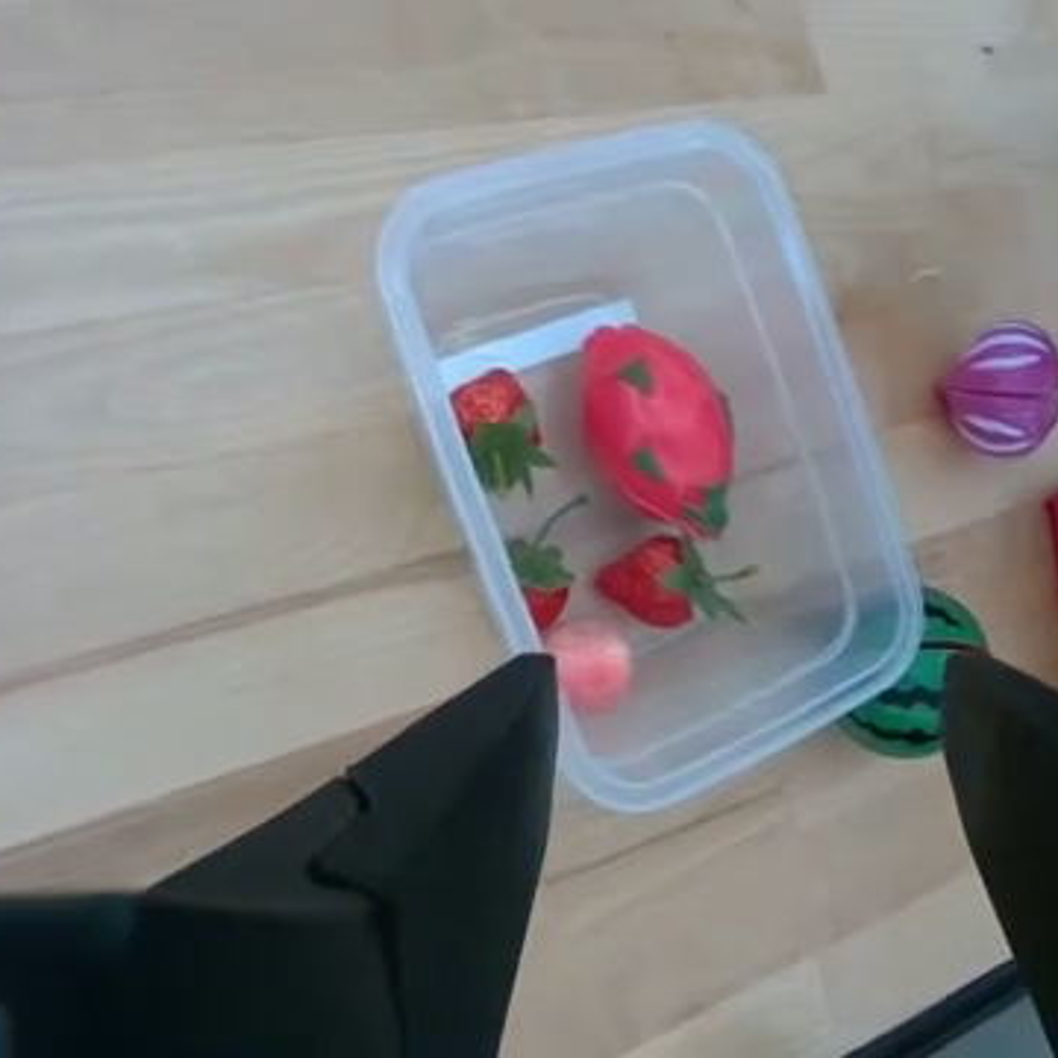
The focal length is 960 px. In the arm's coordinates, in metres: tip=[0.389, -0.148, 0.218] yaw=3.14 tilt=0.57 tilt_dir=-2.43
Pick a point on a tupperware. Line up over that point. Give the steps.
Tupperware: pixel (418, 251)
Where the gripper would land: (410, 605)
Error right in the image ≈ -0.011 m
Error up in the image ≈ 0.093 m
Image right, in the arm's axes = (cos(yaw), sin(yaw)) = (cos(3.14), sin(3.14)) = (-1.000, 0.002)
Image up, in the arm's axes = (-sin(yaw), cos(yaw)) = (-0.002, -1.000)
Move = error right · image right + error up · image up = -0.011 · (-1.000, 0.002) + 0.093 · (-0.002, -1.000) = (0.011, -0.093) m
Goal = tip + move = (0.389, -0.148) + (0.011, -0.093) = (0.400, -0.241) m
Distance to move = √(0.011² + (-0.093)²) = 0.094 m
Lined up before moving (within 0.02 m)? 0.094 ≥ 0.02, so no
